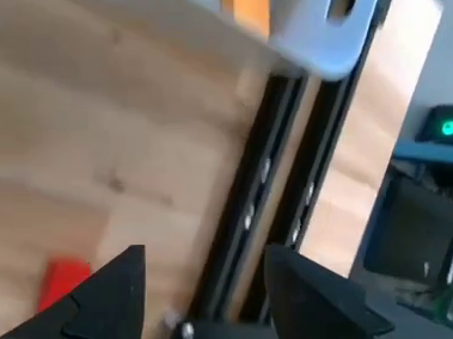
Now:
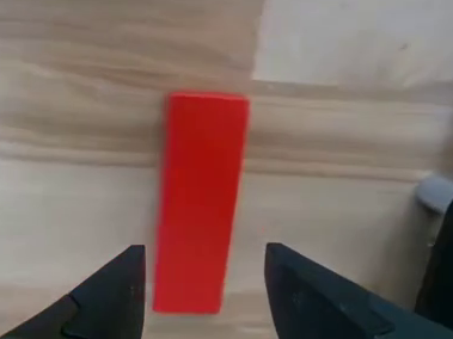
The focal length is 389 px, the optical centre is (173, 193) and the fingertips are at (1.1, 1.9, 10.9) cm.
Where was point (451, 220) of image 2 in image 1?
[174, 334]
